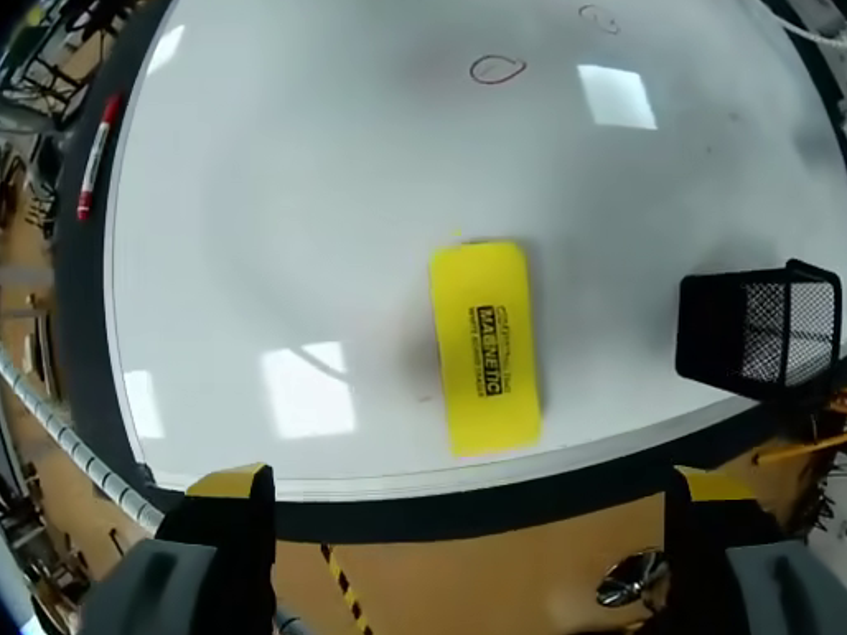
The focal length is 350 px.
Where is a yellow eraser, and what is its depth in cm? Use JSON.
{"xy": [478, 281], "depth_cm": 17.3}
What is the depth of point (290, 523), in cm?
20.2
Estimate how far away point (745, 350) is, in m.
0.148
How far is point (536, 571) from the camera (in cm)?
106.1
